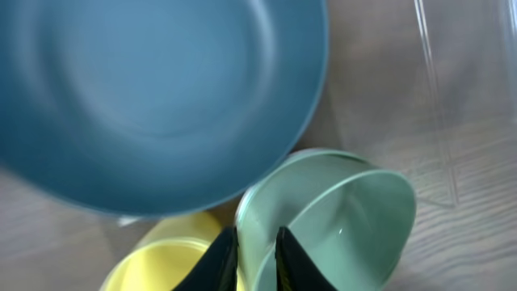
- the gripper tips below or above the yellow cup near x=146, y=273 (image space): above
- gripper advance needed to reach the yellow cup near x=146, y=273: 4.1 centimetres
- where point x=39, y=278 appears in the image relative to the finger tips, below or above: below
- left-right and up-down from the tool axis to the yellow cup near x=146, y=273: left by 7.1 centimetres, down by 7.3 centimetres
